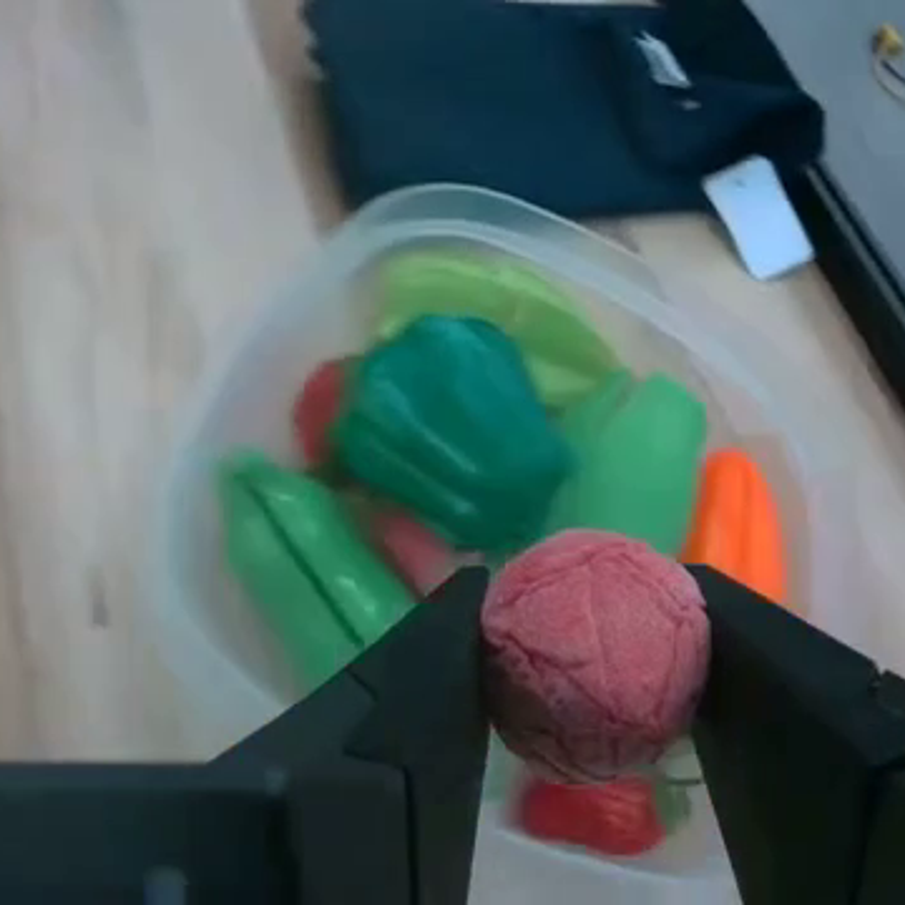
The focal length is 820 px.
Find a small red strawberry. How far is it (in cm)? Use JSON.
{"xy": [597, 818], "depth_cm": 17.6}
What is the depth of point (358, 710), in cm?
6.7
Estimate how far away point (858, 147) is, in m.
2.27
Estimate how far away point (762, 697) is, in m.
0.08
